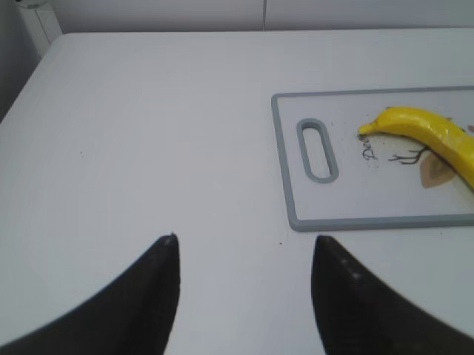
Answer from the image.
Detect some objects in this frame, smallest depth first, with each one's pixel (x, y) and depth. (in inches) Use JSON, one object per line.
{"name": "white gray cutting board", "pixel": [380, 193], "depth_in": 16.4}
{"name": "yellow banana", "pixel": [445, 138], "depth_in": 17.1}

